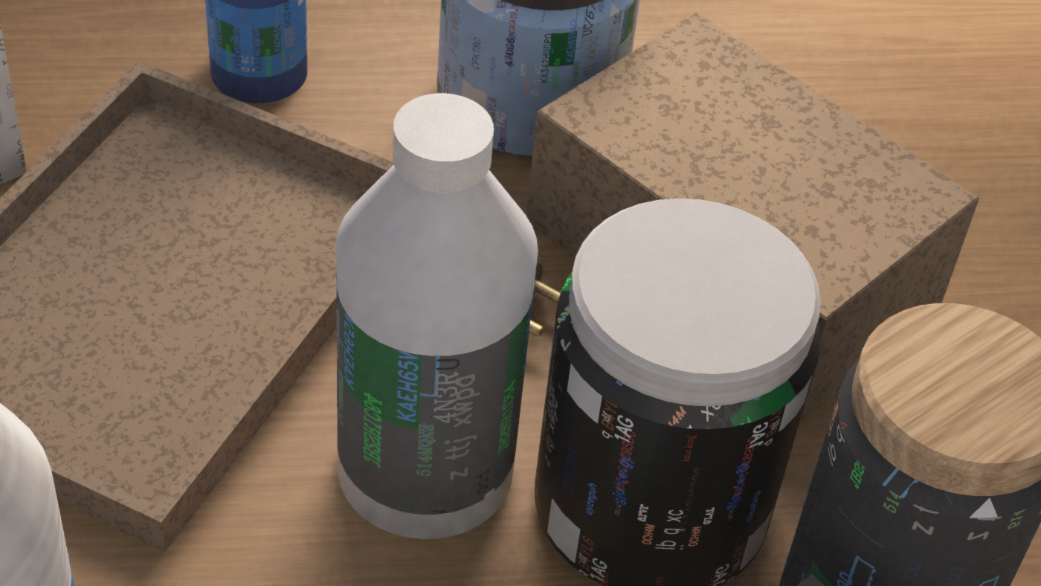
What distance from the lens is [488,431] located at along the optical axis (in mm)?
619

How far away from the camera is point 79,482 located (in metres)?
0.64

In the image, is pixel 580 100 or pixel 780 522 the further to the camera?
pixel 580 100

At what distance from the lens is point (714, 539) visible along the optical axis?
0.61 meters

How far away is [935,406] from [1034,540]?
0.525 ft

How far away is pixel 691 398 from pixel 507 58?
23.1 cm

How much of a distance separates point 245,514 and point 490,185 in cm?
16.8

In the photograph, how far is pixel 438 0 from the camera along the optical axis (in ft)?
2.81

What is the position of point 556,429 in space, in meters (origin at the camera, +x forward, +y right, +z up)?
(0.610, 0.012, -0.045)

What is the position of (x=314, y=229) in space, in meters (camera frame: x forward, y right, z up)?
(0.747, -0.084, 0.026)

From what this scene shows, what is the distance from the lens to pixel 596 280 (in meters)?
0.58

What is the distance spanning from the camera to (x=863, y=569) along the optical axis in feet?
1.87

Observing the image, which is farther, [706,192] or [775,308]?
[706,192]

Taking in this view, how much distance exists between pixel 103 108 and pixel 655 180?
23.8 centimetres

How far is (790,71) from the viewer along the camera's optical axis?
2.754 feet

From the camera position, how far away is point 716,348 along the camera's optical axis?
562 mm

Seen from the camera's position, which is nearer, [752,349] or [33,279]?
[752,349]

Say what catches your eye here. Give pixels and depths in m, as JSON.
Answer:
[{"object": "box", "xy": [761, 165], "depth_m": 0.704}, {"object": "bottle", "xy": [432, 328], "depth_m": 0.569}]
